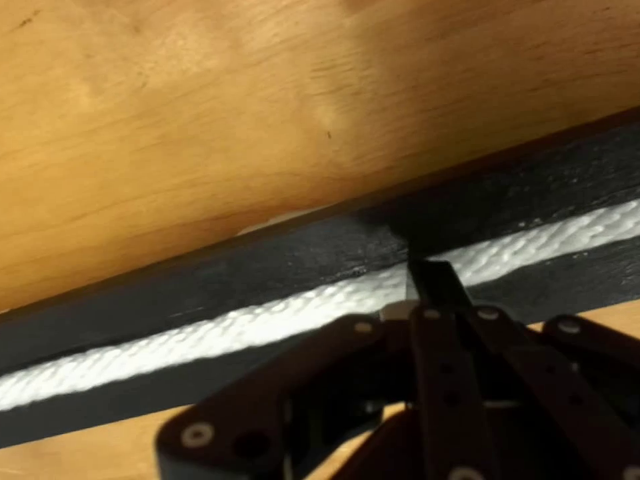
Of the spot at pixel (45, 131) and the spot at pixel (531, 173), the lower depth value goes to the spot at pixel (531, 173).
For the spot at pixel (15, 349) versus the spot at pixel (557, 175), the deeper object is the spot at pixel (15, 349).
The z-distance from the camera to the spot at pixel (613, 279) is 171 mm.
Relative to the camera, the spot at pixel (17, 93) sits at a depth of 238 mm.
